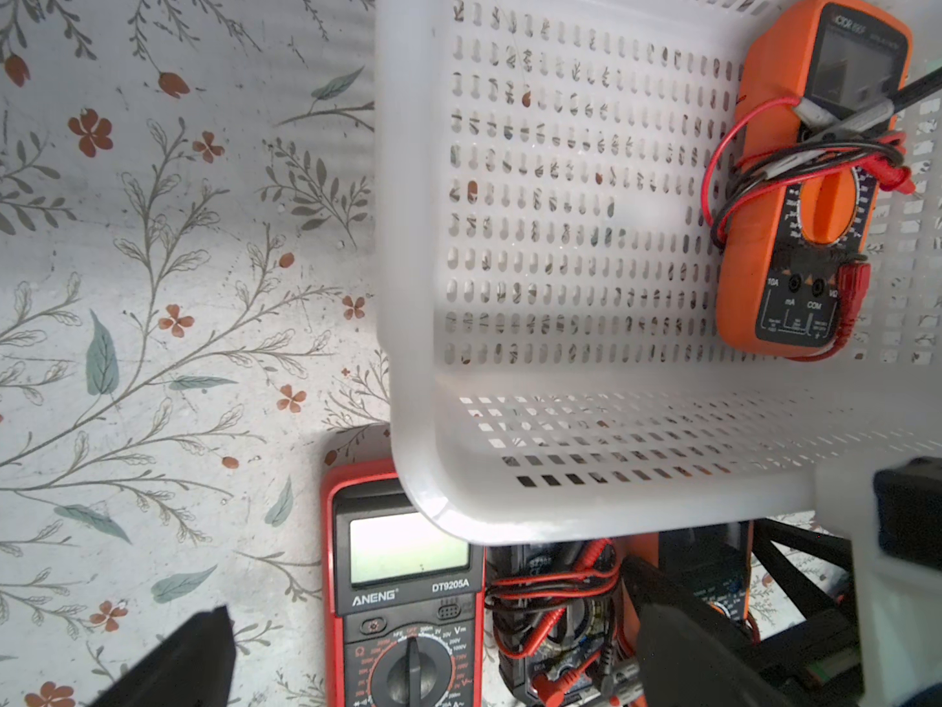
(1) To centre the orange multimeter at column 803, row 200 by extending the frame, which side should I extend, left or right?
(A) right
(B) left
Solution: A
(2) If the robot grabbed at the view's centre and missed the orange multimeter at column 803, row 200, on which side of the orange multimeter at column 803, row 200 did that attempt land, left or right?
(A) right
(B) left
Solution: B
